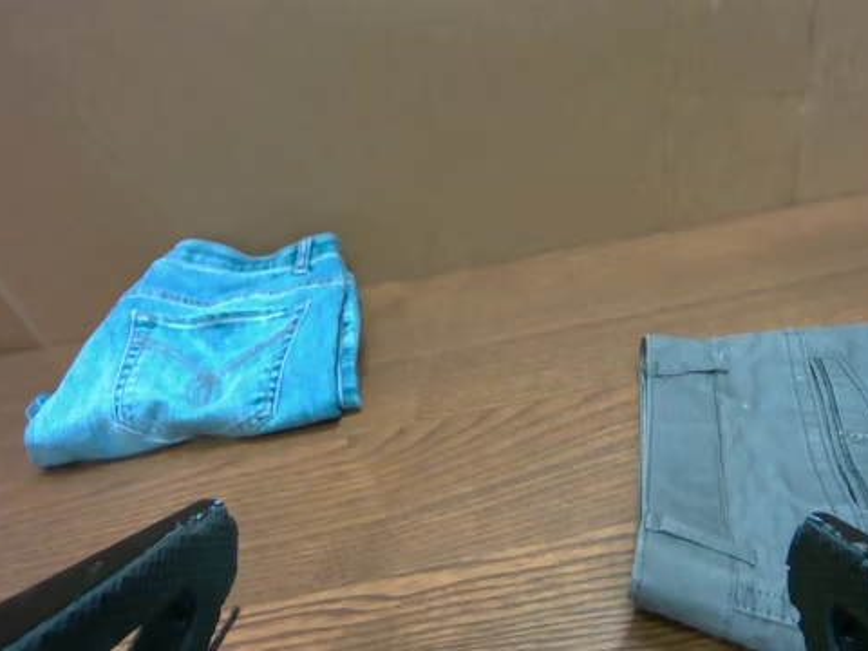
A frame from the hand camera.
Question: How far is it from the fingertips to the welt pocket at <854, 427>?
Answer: 31.5 cm.

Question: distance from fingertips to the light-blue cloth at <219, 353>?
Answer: 42.6 cm.

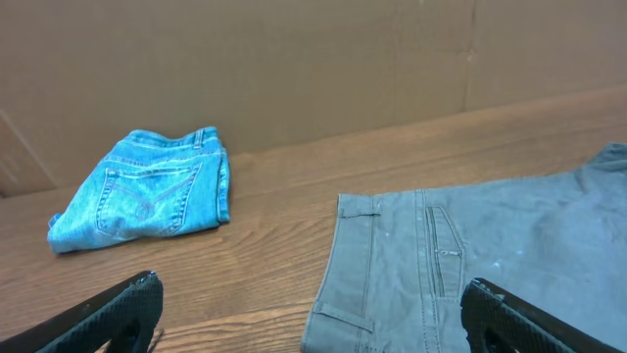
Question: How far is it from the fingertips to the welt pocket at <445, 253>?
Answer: 27.0 cm.

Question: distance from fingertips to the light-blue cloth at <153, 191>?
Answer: 42.5 cm.

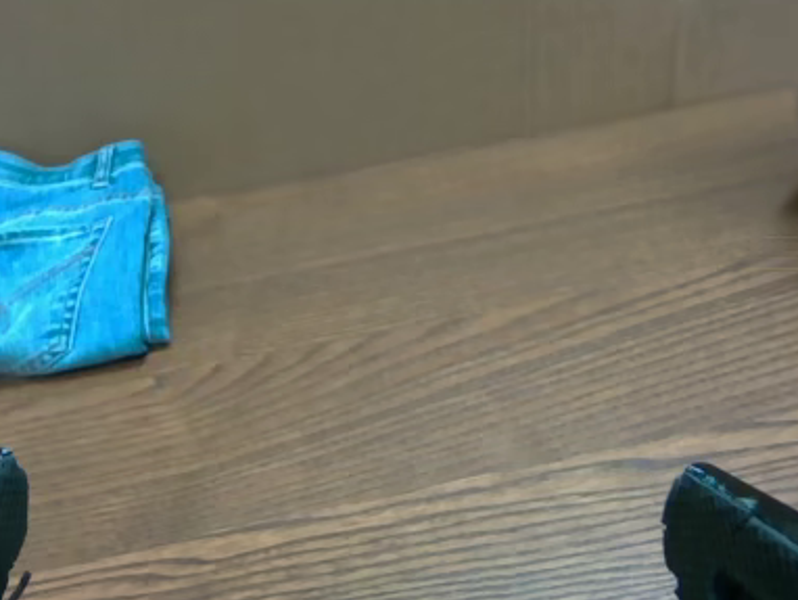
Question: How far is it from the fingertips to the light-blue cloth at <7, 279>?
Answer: 42.5 cm.

